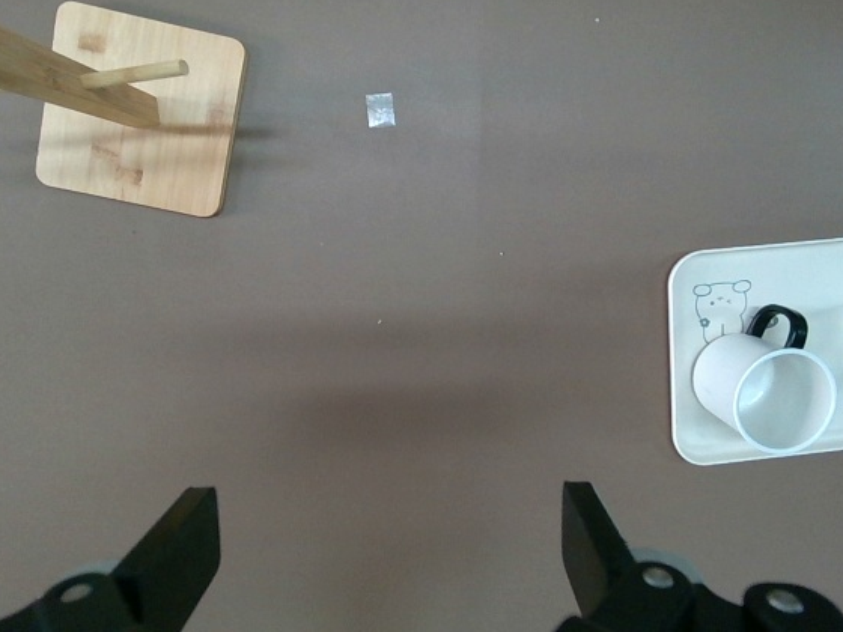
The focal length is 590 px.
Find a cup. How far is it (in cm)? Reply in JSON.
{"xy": [773, 391], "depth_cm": 58.2}
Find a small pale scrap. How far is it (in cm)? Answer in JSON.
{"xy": [381, 112], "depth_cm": 52.8}
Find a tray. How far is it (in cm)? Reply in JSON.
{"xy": [718, 286], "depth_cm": 57.0}
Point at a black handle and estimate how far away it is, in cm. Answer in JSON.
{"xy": [759, 324], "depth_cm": 56.7}
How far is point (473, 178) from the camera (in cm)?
54.1
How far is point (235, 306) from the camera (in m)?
0.54
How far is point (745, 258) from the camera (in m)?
0.57
